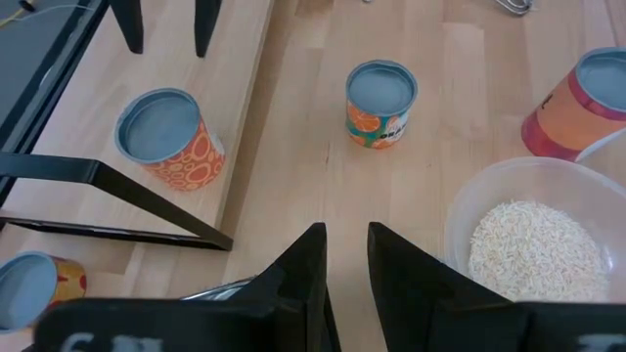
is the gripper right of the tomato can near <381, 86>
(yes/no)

no

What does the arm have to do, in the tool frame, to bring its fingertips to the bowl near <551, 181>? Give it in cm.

18.8 to the right / 3.7 down / 15.3 forward

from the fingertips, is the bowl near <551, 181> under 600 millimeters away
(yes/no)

yes

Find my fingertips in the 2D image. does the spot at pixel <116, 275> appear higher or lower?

lower

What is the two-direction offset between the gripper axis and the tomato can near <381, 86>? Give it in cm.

5.1 to the right / 3.6 up

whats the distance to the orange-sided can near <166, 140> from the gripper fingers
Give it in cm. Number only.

17.6

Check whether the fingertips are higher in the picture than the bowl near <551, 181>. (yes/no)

no

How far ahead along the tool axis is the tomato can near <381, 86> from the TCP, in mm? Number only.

210

